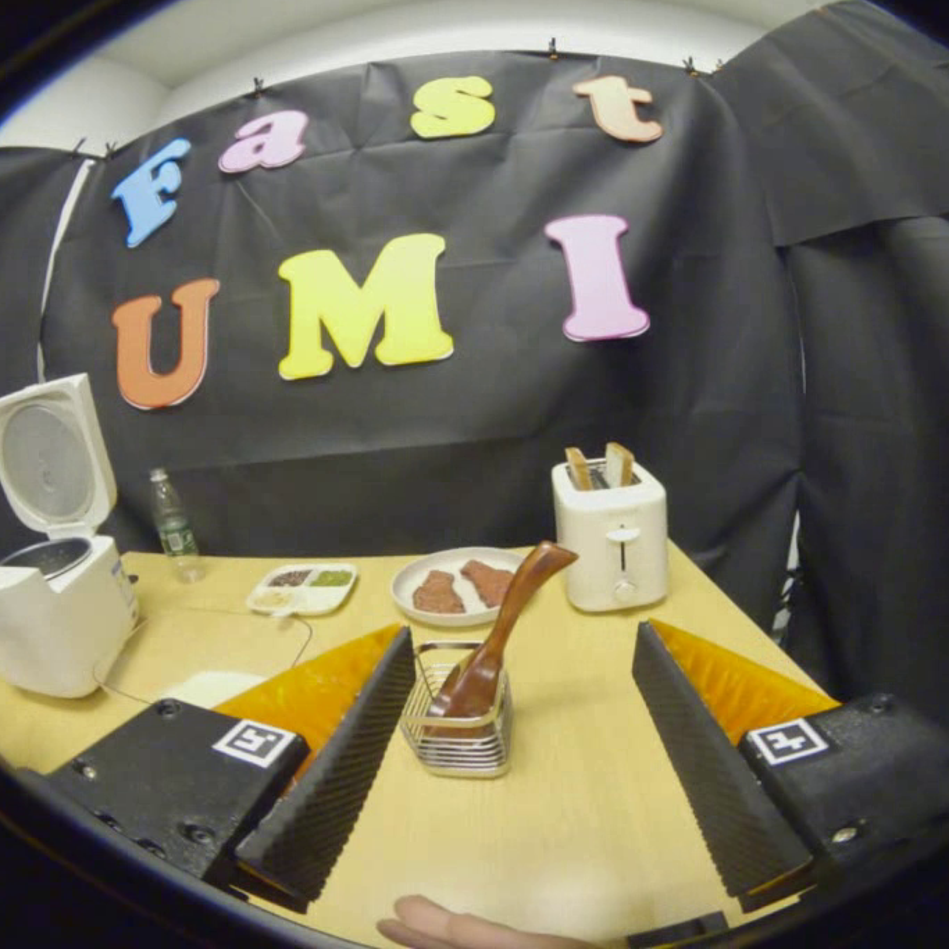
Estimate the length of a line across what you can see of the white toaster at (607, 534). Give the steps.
Physical size ≈ 13.1 cm
Opposite edges: (556, 538), (665, 530)
Apparent size = √((665 - 556)² + (538 - 530)²) = 109 px
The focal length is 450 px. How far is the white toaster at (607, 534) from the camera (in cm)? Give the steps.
Depth = focal length × physical size / apparent size = 450 × 13.1 / 109 = 54.1 cm
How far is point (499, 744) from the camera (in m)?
0.27
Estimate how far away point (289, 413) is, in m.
0.80
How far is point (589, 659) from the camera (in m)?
0.43
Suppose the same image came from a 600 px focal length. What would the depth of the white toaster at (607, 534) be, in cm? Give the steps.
Depth = focal length × physical size / apparent size = 600 × 13.1 / 109 = 72.1 cm
